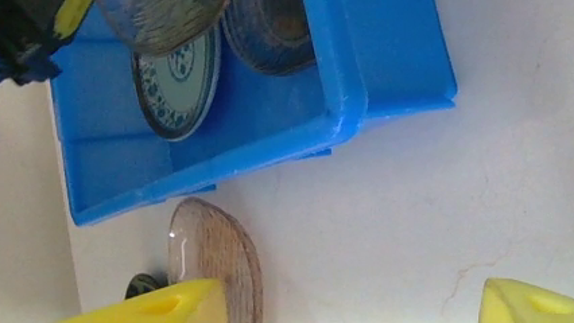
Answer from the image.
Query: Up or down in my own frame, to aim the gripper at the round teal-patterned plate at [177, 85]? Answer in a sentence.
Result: It's down.
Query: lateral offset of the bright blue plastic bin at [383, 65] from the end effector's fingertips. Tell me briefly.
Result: Looks like 1.3cm right.
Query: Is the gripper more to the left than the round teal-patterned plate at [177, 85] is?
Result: No.
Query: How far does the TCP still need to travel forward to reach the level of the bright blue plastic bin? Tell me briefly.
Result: Roughly 14.8cm.
